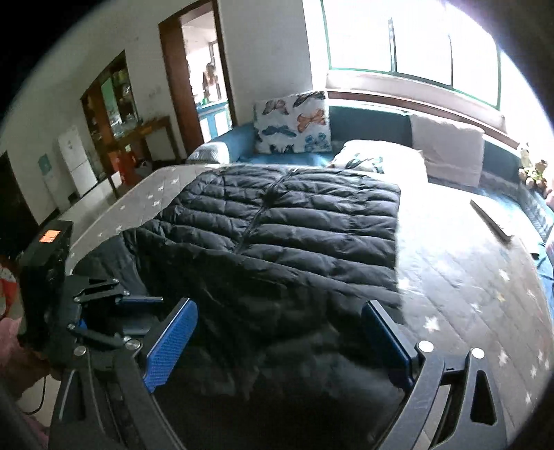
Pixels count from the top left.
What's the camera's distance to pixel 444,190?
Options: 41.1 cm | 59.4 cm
41.1 cm
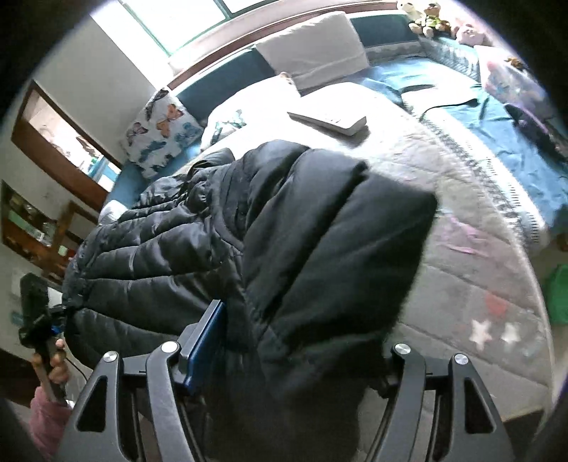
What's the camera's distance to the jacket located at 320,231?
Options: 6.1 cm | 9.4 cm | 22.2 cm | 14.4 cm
9.4 cm
